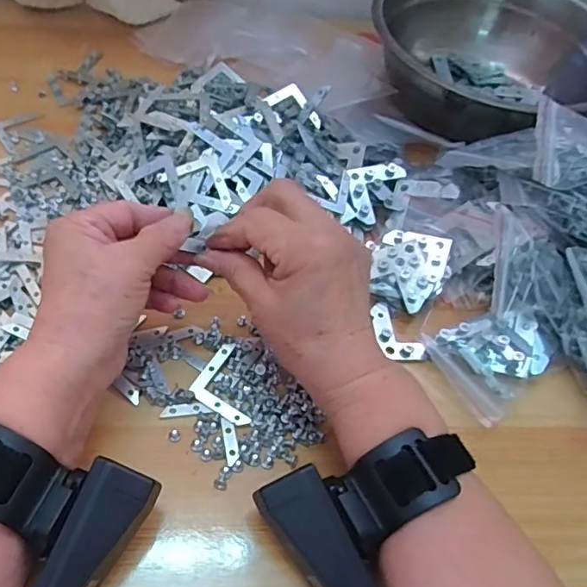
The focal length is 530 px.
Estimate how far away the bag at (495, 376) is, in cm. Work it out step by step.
Edges: (423, 334), (493, 425)
Physical span ~ 7.3 cm
Span in the image = sqrt((493 - 423)**2 + (425 - 334)**2) = 115 px
Depth = focal length * physical span / span in the image = 530 * 7.3 / 115 = 33.6 cm
